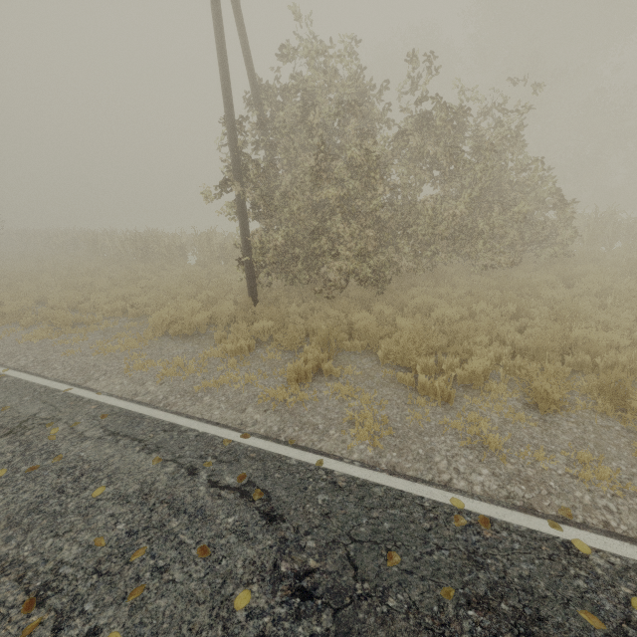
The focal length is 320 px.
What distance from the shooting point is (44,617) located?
2705 millimetres

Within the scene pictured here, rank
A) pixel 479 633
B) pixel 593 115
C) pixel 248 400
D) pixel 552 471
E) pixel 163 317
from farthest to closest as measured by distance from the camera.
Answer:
pixel 593 115 > pixel 163 317 > pixel 248 400 > pixel 552 471 > pixel 479 633

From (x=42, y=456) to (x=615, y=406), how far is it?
8.41m

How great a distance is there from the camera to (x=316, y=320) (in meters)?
8.18

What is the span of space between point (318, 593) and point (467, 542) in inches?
58.5

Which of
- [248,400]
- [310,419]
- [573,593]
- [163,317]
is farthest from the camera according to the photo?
[163,317]

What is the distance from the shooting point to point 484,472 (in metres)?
3.99

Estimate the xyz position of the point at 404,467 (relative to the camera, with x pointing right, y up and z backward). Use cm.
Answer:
(111, -192, -410)

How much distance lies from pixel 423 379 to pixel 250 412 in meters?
3.00

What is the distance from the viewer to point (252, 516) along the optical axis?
3463mm

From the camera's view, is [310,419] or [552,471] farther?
[310,419]

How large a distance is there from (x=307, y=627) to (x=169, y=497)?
2.09 metres

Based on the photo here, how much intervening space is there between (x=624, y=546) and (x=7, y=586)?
5.75 metres

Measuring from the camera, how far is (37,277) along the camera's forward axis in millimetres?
15508

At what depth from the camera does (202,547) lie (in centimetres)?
316

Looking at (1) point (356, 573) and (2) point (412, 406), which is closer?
(1) point (356, 573)

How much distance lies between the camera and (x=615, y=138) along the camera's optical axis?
25.0 metres

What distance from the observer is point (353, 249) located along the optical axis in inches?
353

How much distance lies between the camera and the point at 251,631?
8.30ft

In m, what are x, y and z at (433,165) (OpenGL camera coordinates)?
(3.49, 4.64, -9.67)

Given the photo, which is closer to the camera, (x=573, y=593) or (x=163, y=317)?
(x=573, y=593)
